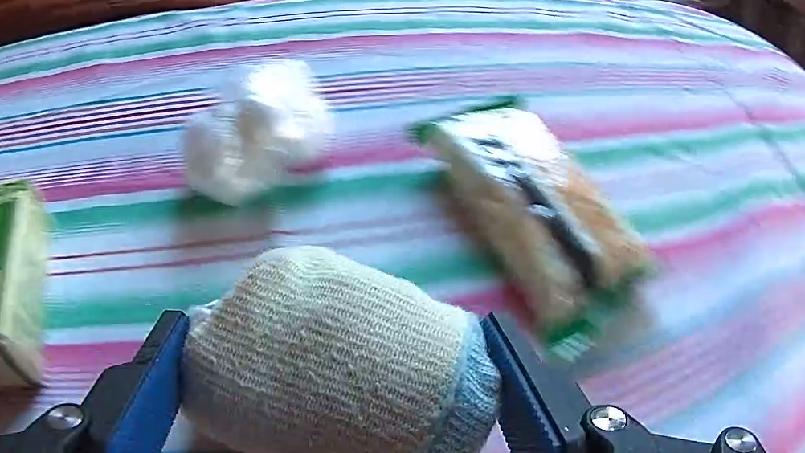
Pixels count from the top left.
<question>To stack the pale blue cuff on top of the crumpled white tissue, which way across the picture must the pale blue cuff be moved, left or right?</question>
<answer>left</answer>
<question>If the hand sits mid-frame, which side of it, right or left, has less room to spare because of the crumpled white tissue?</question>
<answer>left</answer>
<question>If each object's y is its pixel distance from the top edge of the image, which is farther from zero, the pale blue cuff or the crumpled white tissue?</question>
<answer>the pale blue cuff</answer>
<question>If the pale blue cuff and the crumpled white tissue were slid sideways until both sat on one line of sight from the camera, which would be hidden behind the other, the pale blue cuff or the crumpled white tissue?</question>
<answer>the crumpled white tissue</answer>
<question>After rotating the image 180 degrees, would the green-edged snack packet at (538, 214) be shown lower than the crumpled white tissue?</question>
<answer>no</answer>
